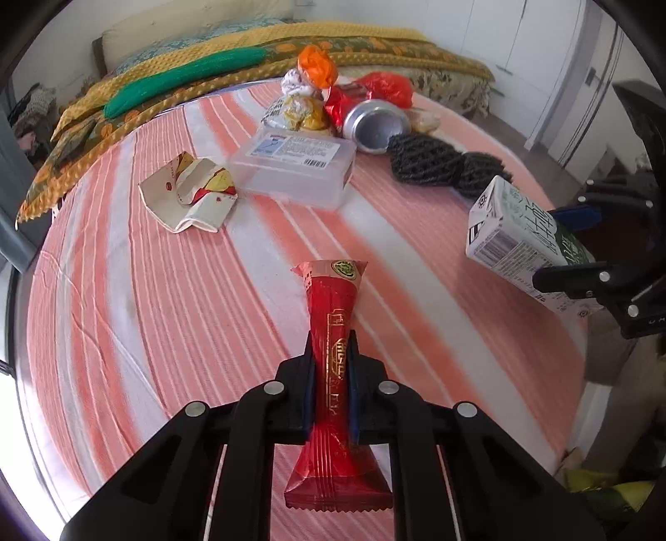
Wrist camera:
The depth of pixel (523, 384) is 12.7 cm.
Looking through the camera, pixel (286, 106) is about 19.6 cm away.
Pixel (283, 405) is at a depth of 7.2 cm.
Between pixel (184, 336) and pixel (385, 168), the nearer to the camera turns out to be pixel (184, 336).
